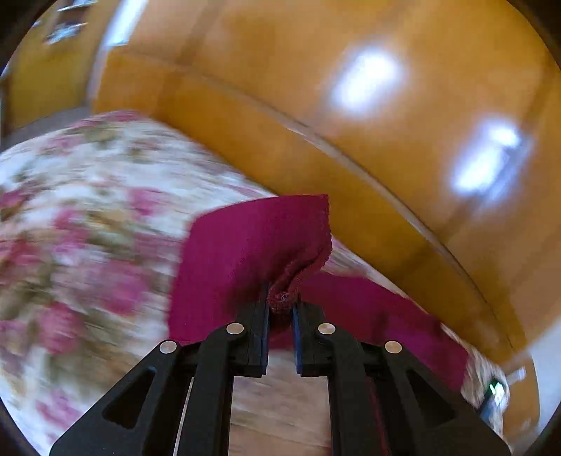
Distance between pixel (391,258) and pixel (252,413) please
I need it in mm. ~413 mm
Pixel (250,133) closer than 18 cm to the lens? Nope
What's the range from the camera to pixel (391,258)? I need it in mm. ~443 mm
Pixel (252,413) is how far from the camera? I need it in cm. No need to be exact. ~16 cm
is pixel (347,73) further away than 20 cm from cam Yep
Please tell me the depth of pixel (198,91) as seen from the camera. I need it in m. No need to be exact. ~0.40 m
